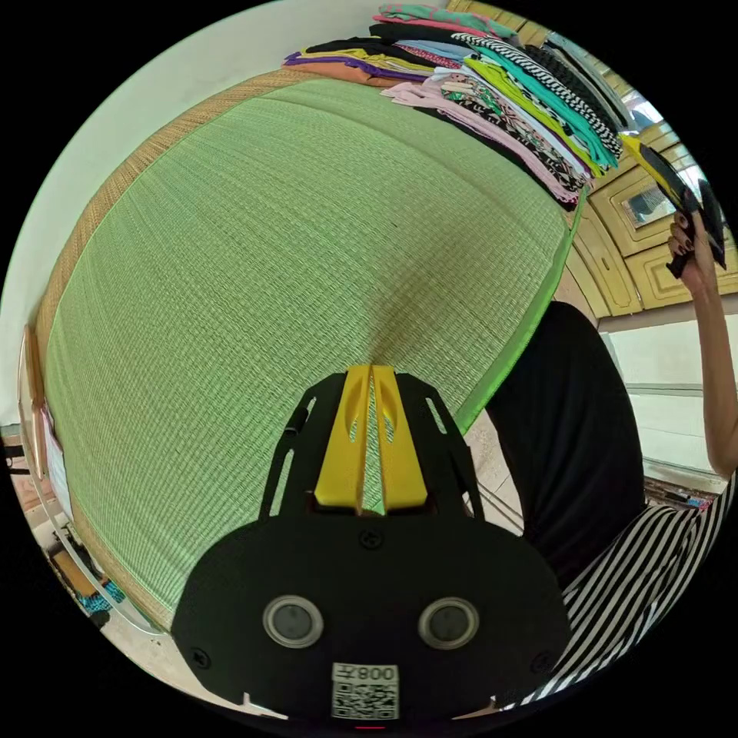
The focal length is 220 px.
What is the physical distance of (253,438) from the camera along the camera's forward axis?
19.7 centimetres

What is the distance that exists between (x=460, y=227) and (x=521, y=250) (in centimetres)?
10.0

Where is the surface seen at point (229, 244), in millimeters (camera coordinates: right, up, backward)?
(-166, 154, -192)

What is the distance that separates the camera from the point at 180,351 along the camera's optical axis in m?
0.19

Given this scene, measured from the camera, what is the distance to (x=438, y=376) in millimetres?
215

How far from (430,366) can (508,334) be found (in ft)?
0.36

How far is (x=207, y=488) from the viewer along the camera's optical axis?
0.611ft

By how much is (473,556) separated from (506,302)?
0.27 metres

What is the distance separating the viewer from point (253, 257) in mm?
196

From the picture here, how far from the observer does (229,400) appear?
194 mm

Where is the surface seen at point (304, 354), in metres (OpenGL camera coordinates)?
(-0.064, 0.022, -0.202)

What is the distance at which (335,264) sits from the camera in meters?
0.21

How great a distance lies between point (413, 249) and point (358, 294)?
0.08 m

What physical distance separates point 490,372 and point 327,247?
22.5 cm

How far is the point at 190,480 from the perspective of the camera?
18.3 cm

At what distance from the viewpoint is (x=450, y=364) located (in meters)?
0.22

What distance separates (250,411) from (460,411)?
0.709ft

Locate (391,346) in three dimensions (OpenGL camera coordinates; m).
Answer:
(0.019, 0.030, -0.210)
